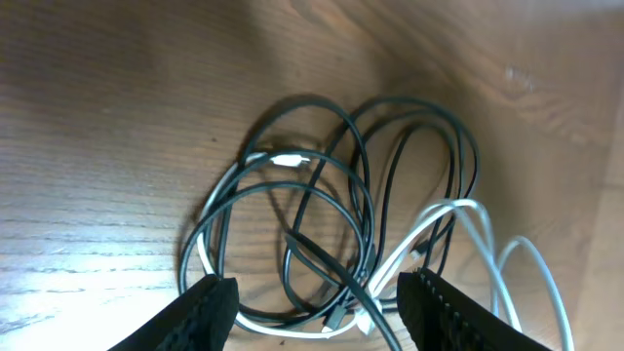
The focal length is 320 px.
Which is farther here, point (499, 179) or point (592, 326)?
point (592, 326)

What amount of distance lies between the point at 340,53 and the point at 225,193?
0.436ft

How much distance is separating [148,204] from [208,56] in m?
0.090

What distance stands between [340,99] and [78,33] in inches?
6.38

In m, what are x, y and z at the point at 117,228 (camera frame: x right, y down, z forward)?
(-0.104, 0.028, 0.167)

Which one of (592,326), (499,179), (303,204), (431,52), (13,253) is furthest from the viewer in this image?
(592,326)

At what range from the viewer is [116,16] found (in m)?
0.153

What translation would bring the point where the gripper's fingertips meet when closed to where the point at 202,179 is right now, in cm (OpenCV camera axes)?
(-6.6, -3.1, 9.4)

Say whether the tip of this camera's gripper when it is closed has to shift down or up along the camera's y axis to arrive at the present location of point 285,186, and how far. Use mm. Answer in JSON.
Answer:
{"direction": "up", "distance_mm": 27}

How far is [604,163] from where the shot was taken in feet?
2.302

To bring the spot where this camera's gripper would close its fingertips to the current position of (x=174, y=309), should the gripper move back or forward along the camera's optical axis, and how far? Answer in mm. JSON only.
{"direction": "back", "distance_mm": 24}

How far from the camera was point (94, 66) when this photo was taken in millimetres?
151

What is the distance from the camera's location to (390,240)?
30.0cm

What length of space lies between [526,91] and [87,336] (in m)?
0.523

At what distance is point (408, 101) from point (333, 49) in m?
0.093

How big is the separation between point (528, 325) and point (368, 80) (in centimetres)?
56.9

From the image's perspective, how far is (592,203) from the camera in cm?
68.7

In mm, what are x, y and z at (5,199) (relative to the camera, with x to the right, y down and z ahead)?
(-137, 10, 139)

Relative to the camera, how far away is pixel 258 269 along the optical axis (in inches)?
8.68

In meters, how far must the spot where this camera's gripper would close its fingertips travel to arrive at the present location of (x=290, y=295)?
0.151

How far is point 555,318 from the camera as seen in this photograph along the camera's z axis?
2.128 ft

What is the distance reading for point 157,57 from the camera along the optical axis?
0.546 ft

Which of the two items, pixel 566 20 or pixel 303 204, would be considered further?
pixel 566 20

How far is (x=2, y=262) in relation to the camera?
0.466 ft

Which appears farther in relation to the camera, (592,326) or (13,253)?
(592,326)

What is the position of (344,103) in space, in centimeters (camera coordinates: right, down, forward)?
(2.3, -5.6, 24.5)

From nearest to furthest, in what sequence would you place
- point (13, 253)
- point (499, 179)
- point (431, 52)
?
point (13, 253)
point (431, 52)
point (499, 179)
